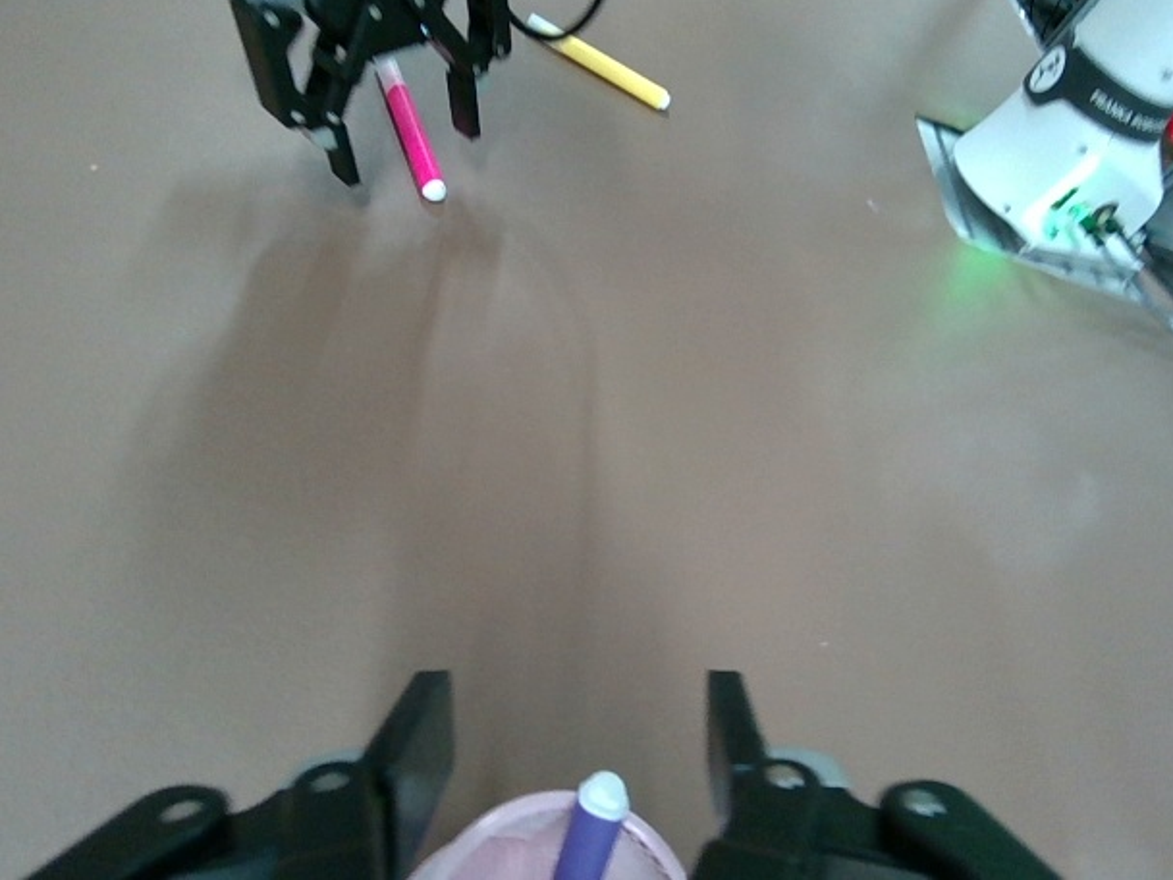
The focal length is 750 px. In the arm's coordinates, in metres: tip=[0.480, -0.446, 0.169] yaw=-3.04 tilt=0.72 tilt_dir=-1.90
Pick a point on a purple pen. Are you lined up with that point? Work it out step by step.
Purple pen: pixel (589, 830)
Spot straight below the gripper: (453, 794)
Offset right in the image ≈ 0.013 m
Offset up in the image ≈ -0.022 m
Image right, in the arm's axes = (cos(yaw), sin(yaw)) = (cos(-3.04), sin(-3.04)) = (-0.995, -0.101)
Image up, in the arm's axes = (-sin(yaw), cos(yaw)) = (0.101, -0.995)
Move = offset right × image right + offset up × image up = 0.013 × (-0.995, -0.101) + (-0.022) × (0.101, -0.995) = (-0.015, 0.021) m
Target = tip + move = (0.480, -0.446) + (-0.015, 0.021) = (0.465, -0.425) m
Distance to move = √((-0.015)² + 0.021²) = 0.026 m
Lined up (within 0.02 m)? 0.026 ≥ 0.02, so no
